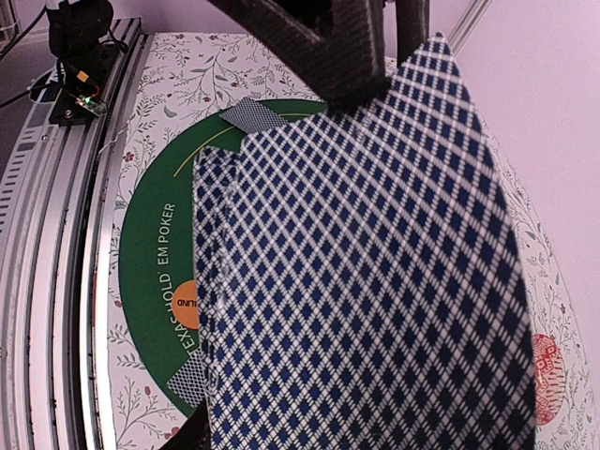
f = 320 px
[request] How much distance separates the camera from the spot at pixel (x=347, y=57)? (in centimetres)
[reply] About 6.1 centimetres
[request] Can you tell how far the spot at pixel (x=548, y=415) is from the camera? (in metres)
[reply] About 0.262 metres
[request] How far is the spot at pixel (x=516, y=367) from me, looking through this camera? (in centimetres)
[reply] About 3.1 centimetres
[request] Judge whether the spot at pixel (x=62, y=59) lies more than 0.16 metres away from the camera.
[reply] Yes
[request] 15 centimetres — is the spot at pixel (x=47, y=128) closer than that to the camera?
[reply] No
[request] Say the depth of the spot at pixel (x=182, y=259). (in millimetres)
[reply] About 304 millimetres
